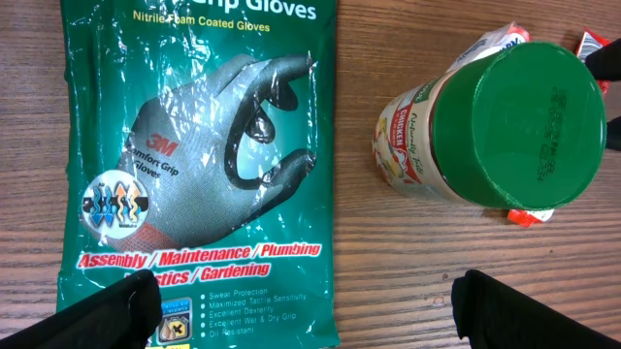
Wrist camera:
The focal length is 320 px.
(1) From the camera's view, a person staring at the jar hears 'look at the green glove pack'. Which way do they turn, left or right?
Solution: left
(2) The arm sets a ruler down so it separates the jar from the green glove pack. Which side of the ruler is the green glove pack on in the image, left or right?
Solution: left
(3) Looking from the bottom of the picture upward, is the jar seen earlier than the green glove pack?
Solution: yes
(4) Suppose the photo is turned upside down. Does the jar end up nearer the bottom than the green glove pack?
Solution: no
